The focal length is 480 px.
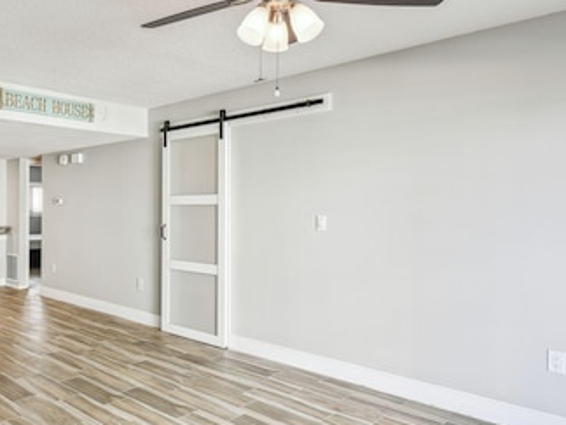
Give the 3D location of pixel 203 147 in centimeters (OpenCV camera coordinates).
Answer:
(-87, -68, 495)

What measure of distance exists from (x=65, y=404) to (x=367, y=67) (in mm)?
3401

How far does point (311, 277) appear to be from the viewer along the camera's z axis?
4214 mm

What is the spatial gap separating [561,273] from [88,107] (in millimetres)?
4281

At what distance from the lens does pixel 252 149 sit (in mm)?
4587

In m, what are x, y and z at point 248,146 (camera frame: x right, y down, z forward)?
(-0.37, -0.64, 4.62)

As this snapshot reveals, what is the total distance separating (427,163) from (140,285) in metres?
3.53

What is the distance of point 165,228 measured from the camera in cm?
517

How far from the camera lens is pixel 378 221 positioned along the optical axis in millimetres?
3897

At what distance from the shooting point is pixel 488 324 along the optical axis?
348cm

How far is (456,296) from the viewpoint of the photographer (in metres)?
3.59

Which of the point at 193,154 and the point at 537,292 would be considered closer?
the point at 537,292

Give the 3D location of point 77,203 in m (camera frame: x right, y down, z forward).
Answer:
(-2.94, -0.12, 6.34)

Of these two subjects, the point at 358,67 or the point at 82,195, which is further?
the point at 82,195

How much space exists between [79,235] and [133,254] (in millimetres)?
1237

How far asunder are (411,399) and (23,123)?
416cm

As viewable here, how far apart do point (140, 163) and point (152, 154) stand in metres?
0.23

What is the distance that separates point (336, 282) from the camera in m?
4.09

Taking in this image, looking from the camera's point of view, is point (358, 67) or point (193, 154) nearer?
point (358, 67)

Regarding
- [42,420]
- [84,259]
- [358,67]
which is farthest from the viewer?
[84,259]

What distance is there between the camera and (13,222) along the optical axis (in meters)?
7.62

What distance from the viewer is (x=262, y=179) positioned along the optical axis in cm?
451

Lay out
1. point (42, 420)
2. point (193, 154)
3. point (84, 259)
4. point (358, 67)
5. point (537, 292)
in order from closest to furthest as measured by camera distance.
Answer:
1. point (42, 420)
2. point (537, 292)
3. point (358, 67)
4. point (193, 154)
5. point (84, 259)
